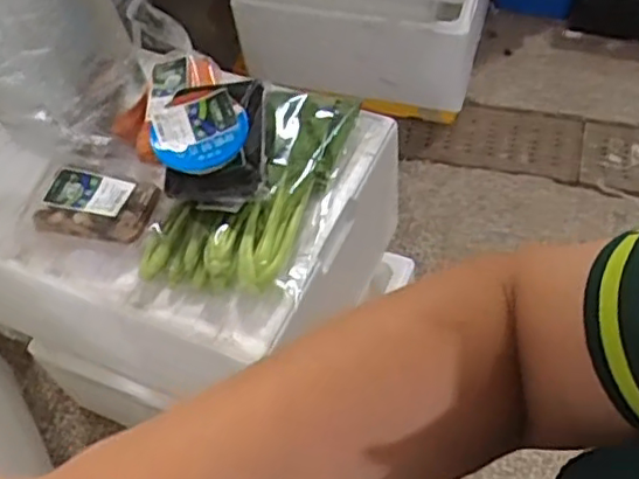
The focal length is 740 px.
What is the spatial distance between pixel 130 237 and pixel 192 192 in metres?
0.09

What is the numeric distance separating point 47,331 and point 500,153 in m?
1.16

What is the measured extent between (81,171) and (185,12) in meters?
1.25

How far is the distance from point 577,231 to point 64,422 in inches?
45.80

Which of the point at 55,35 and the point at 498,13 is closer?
the point at 55,35

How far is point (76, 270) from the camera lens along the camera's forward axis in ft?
2.98

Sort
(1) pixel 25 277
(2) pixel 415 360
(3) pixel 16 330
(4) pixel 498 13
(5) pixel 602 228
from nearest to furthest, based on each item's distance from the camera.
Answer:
1. (2) pixel 415 360
2. (1) pixel 25 277
3. (3) pixel 16 330
4. (5) pixel 602 228
5. (4) pixel 498 13

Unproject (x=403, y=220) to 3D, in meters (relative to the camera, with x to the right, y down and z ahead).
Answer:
(0.188, -0.043, 1.645)

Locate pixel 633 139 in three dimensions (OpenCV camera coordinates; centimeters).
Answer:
(78.5, -25.0, 182.4)

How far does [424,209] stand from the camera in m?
1.65

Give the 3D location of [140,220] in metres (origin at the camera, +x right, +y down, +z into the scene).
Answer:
(-0.215, -0.023, 0.898)

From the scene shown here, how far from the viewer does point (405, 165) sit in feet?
5.67

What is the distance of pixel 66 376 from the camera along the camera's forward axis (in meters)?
1.26

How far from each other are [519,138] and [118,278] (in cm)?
122.9

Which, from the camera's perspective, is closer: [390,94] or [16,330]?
[16,330]

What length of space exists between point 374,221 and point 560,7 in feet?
4.43

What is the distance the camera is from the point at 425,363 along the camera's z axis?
0.30 m

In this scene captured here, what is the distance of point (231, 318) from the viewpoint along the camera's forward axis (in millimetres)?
848

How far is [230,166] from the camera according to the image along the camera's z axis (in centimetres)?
88.5

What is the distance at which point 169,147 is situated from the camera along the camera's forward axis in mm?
875

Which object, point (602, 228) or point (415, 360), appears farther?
point (602, 228)

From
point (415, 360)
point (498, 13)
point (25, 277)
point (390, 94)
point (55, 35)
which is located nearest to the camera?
point (415, 360)

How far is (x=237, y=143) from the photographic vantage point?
87.6 cm
